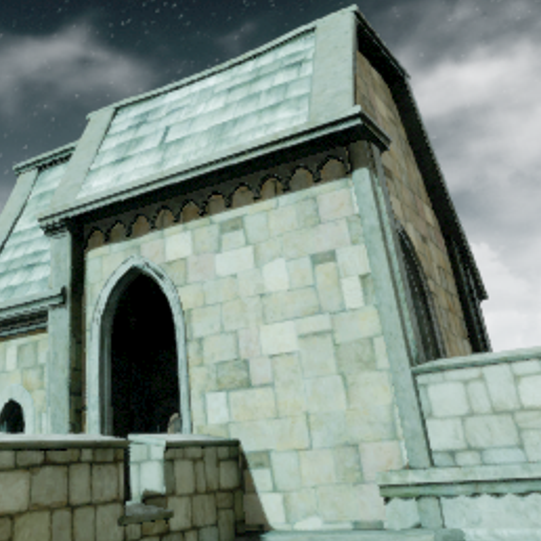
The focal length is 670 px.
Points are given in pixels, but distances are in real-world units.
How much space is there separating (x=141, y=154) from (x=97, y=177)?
41.7 inches

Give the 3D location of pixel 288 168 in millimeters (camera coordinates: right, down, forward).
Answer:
(265, -1784, 11489)

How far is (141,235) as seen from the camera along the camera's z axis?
1277cm

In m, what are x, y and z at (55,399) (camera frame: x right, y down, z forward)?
(-3.95, 2.23, 12.55)

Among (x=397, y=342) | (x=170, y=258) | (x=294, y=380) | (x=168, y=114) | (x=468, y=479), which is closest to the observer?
(x=468, y=479)

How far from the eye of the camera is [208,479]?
10.3 meters

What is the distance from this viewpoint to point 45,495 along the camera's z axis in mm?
7463

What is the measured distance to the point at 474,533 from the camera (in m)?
9.53

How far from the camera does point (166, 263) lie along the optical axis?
12399 millimetres

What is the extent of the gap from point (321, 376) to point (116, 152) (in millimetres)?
6142

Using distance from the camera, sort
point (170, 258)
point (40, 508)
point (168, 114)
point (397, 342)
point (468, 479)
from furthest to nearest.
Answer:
point (168, 114)
point (170, 258)
point (397, 342)
point (468, 479)
point (40, 508)

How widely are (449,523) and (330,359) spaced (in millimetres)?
2427

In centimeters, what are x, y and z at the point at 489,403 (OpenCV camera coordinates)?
(269, 154, 969)

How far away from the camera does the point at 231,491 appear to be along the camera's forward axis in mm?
10782

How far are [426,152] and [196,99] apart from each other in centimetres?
534

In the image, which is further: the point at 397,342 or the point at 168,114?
the point at 168,114

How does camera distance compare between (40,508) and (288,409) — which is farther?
(288,409)

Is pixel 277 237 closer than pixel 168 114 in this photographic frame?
Yes

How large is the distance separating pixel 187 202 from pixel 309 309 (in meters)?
3.10

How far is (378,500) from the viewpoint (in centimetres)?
1015

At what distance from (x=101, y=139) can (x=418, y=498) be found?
8900 mm

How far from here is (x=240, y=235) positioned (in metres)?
11.8

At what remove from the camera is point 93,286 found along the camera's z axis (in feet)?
43.0
